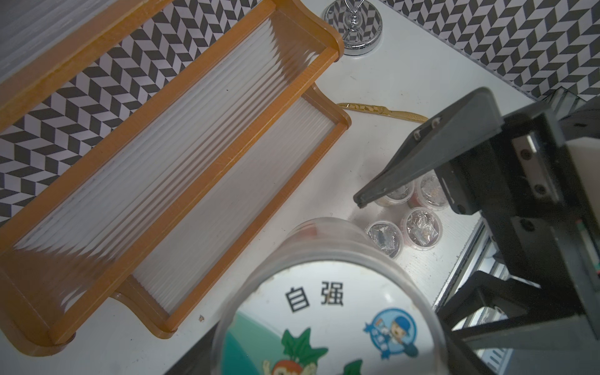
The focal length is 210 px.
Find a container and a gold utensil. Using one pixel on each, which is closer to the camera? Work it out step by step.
Container: at (422, 223), depth ~ 36.0 cm
Gold utensil: at (378, 110), depth ~ 47.0 cm
Depths: 36.0 < 47.0
Closer: container
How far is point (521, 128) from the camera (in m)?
0.11
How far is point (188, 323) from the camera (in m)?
0.37
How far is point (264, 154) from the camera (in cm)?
43.8
